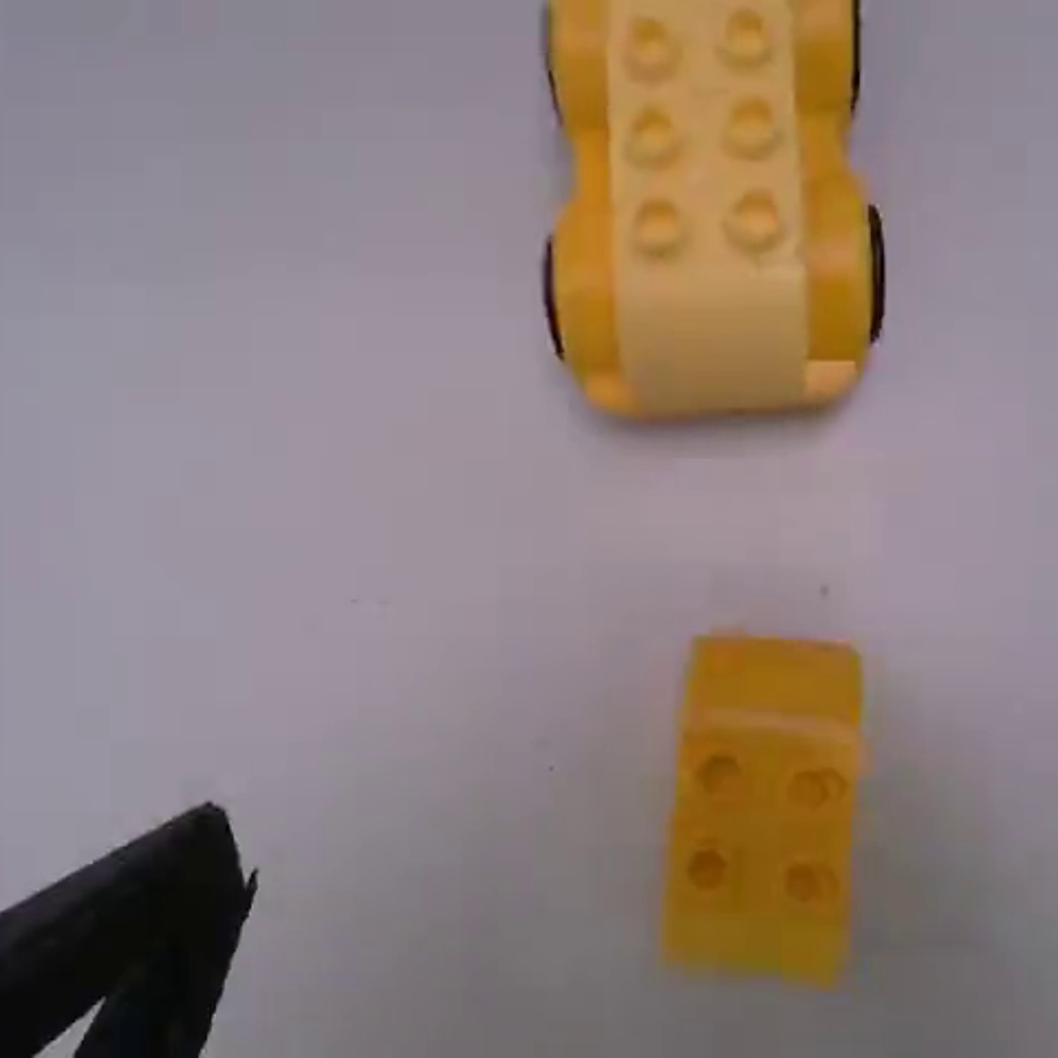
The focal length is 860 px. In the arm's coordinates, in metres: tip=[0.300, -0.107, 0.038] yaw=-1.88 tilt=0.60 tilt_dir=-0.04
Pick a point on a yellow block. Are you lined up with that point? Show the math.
Yellow block: pixel (768, 743)
Spot straight below the gripper: (717, 775)
Offset right in the picture ≈ 0.008 m
Offset up in the picture ≈ 0.006 m
Picture right, in the arm's axes = (cos(yaw), sin(yaw)) = (cos(-1.88), sin(-1.88)) = (-0.304, -0.953)
Picture up, in the arm's axes = (-sin(yaw), cos(yaw)) = (0.953, -0.304)
Move = offset right × picture right + offset up × picture up = 0.008 × (-0.304, -0.953) + 0.006 × (0.953, -0.304) = (0.003, -0.009) m
New position = tip + move = (0.300, -0.107) + (0.003, -0.009) = (0.303, -0.116) m
Distance to move = √(0.003² + (-0.009)²) = 0.009 m
Lined up (within 0.02 m)? 0.009 < 0.02, so yes
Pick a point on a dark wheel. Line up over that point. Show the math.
Dark wheel: pixel (876, 225)
Spot straight below the gripper: (717, 775)
Offset right in the picture ≈ 0.029 m
Offset up in the picture ≈ 0.095 m
Picture right, in the arm's axes = (cos(yaw), sin(yaw)) = (cos(-1.88), sin(-1.88)) = (-0.304, -0.953)
Picture up, in the arm's axes = (-sin(yaw), cos(yaw)) = (0.953, -0.304)
Move = offset right × picture right + offset up × picture up = 0.029 × (-0.304, -0.953) + 0.095 × (0.953, -0.304) = (0.082, -0.057) m
New position = tip + move = (0.300, -0.107) + (0.082, -0.057) = (0.382, -0.164) m
Distance to move = √(0.082² + (-0.057)²) = 0.100 m
Lined up before moving (within 0.02 m)? 0.100 ≥ 0.02, so no
